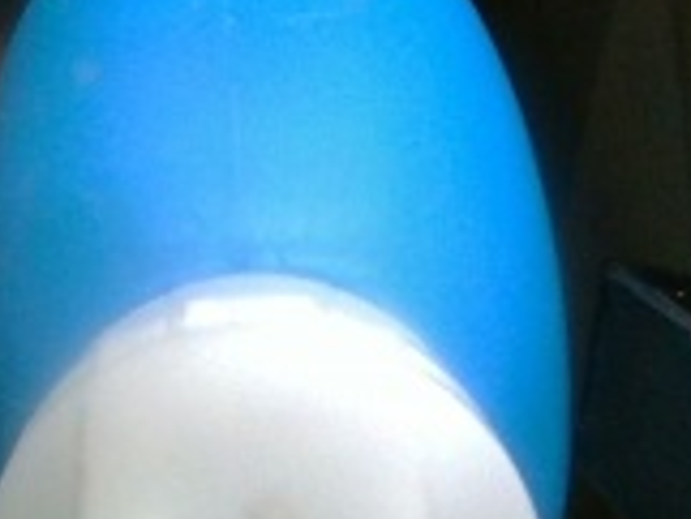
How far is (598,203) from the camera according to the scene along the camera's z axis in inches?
5.42

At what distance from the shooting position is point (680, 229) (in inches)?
4.18

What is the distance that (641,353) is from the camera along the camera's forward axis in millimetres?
89

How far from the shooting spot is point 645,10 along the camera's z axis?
0.113 m

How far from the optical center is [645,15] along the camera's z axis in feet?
0.371

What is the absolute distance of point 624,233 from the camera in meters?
0.131

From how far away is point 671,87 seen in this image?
0.110 metres

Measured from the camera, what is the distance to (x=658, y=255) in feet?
0.394
